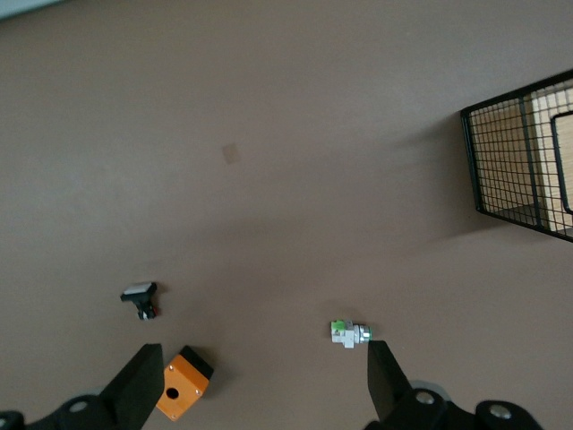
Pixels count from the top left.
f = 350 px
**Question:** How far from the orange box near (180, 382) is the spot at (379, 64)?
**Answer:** ~58.1 cm

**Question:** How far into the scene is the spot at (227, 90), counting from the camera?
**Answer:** Around 53.1 cm.

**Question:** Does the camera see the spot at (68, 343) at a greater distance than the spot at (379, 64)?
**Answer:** yes

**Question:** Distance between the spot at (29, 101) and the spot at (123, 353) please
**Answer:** Straight line: 45.9 cm.

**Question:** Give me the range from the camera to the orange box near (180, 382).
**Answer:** It's about 55.6 cm away.

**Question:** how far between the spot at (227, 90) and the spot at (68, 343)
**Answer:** Estimated: 54.2 cm.

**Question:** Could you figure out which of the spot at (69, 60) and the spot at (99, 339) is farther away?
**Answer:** the spot at (99, 339)

